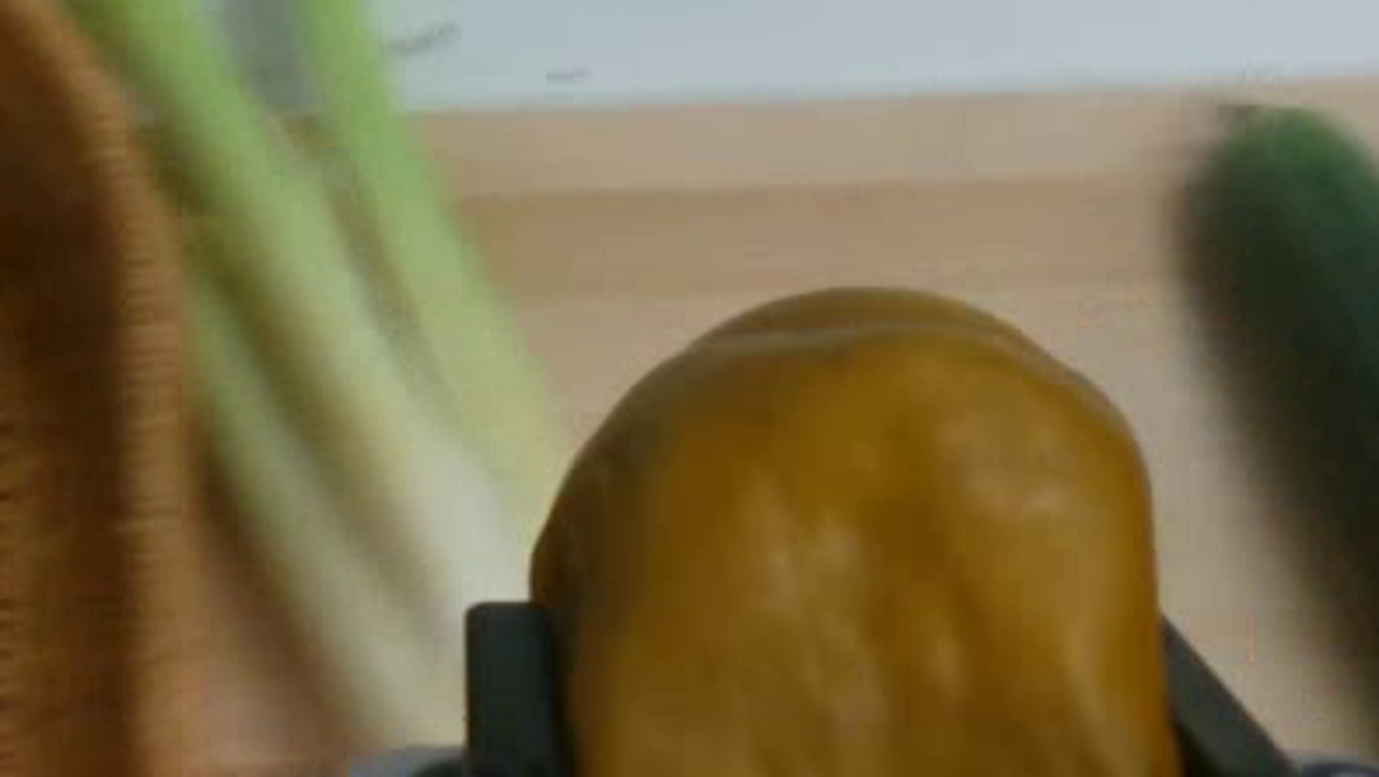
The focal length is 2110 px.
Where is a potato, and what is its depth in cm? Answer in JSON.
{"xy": [866, 666], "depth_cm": 14.9}
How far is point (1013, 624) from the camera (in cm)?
14.8
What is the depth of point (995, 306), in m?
0.431
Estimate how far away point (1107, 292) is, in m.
0.431
